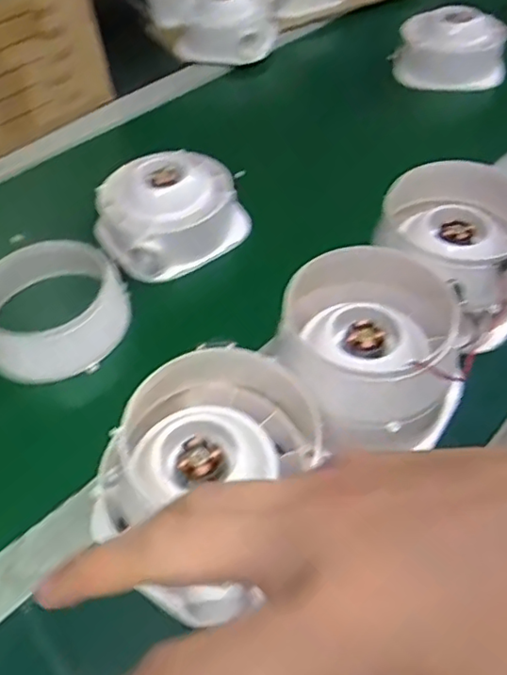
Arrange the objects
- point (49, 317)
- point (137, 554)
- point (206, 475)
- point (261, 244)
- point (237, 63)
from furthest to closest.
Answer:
point (261, 244) > point (237, 63) > point (49, 317) > point (206, 475) > point (137, 554)

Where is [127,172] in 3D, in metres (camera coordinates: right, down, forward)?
(-0.126, -0.165, 0.599)

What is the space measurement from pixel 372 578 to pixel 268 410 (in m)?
0.266

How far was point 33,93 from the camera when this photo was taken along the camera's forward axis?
704mm

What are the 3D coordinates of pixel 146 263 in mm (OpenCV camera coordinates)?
(-102, -71, 574)

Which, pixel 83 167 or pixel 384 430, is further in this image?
pixel 83 167

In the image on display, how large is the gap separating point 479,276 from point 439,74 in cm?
44.4

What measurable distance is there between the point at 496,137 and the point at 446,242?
685 mm

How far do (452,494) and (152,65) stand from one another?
3.288ft

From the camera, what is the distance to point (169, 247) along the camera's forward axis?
22.29 inches

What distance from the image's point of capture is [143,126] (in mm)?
771

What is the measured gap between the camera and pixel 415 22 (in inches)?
30.07

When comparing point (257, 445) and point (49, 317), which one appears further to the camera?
point (49, 317)

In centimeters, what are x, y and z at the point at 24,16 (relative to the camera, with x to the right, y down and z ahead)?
(-24.7, -34.7, 63.5)

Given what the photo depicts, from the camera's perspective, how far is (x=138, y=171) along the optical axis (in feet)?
1.918

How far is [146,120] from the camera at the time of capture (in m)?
0.769

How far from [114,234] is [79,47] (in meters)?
0.278

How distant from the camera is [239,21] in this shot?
79.8 cm

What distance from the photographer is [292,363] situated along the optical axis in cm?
43.2

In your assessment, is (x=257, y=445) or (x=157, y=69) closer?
(x=257, y=445)

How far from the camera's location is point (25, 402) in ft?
1.861

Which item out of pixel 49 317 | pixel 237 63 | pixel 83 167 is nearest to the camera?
pixel 49 317

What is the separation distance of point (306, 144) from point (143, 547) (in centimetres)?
77.1
